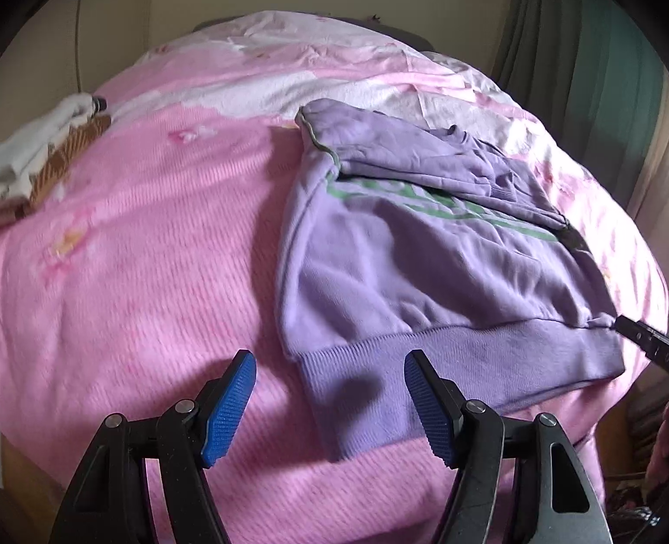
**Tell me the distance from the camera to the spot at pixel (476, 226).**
8.3in

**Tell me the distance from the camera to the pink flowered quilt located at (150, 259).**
5.3in

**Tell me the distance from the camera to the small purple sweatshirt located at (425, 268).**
6.7in

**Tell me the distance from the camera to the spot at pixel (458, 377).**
5.3in

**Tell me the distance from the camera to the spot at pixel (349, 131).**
9.4in

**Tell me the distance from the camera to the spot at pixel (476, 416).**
2.4in

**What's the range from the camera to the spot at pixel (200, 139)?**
9.9in

